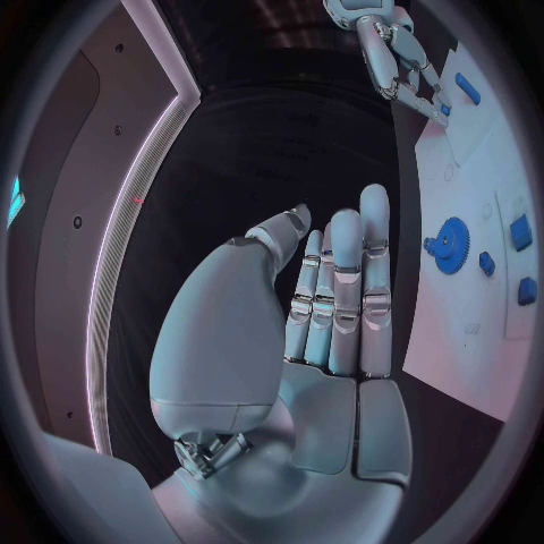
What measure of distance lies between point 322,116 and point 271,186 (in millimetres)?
486

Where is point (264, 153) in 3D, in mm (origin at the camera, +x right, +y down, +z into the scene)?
(-49, -494, 712)

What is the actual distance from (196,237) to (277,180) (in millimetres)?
451

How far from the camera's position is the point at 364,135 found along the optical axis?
611 mm

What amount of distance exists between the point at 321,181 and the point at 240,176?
1.294 ft

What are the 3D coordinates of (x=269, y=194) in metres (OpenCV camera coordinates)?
(-0.023, -0.283, 0.666)

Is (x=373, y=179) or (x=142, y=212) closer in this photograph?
(x=373, y=179)

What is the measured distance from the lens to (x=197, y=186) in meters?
0.78

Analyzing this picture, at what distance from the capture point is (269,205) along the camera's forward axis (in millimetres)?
656

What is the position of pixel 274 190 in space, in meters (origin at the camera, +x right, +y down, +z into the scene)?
(0.003, -0.295, 0.662)

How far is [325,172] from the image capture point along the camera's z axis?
24.56 inches

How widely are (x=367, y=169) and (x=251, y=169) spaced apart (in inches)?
22.23

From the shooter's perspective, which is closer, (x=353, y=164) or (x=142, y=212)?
(x=353, y=164)

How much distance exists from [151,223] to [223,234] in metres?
0.62

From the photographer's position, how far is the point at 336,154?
0.63 meters

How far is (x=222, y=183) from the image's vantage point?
73.7 cm

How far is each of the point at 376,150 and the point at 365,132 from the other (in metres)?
0.12

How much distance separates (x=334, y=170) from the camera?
0.62m

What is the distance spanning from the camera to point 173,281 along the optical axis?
711mm

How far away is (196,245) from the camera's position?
0.71 metres
